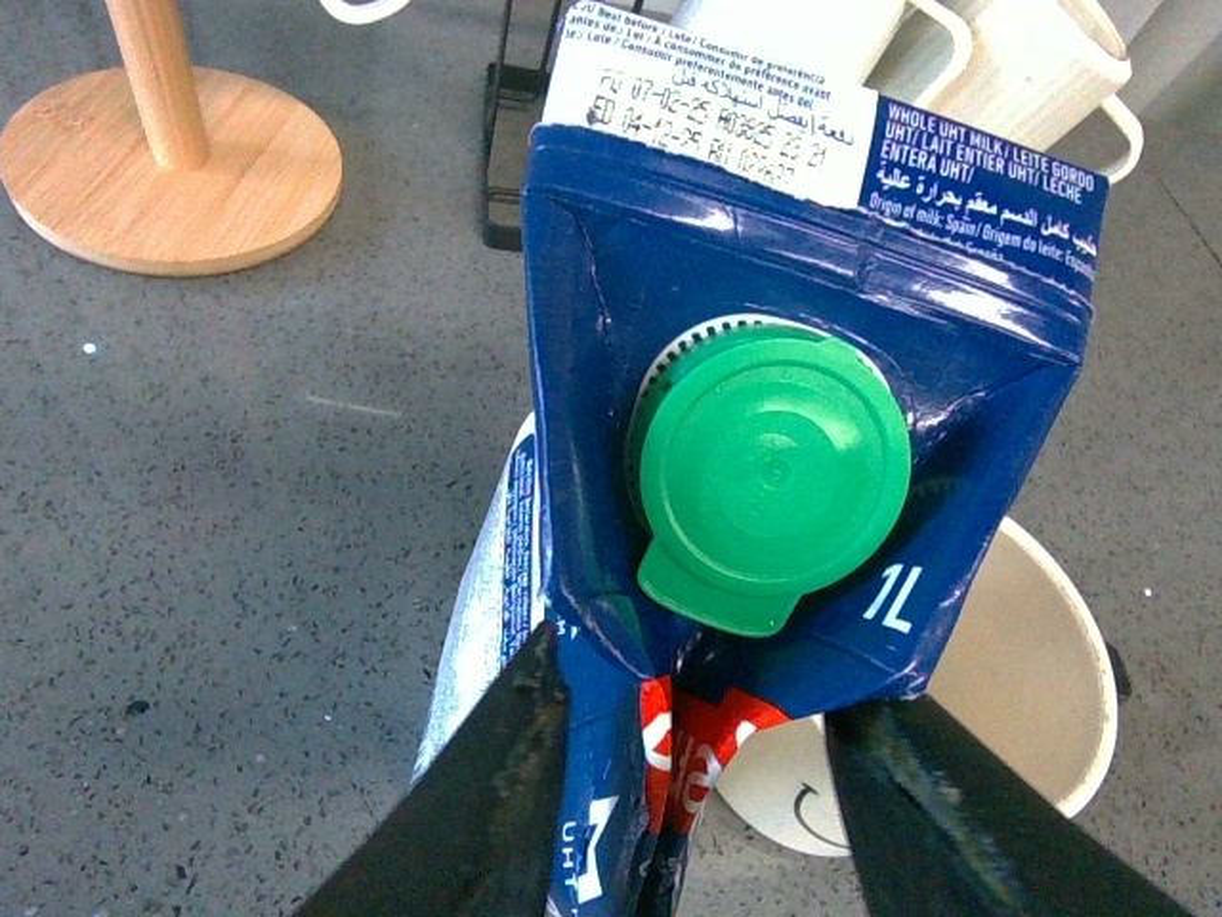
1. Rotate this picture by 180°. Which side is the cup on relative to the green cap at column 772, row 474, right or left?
left
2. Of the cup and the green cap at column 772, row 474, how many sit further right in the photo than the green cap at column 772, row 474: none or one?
one
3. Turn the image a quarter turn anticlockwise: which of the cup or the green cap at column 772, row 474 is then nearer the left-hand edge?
the green cap
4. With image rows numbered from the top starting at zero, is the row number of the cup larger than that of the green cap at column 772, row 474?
yes
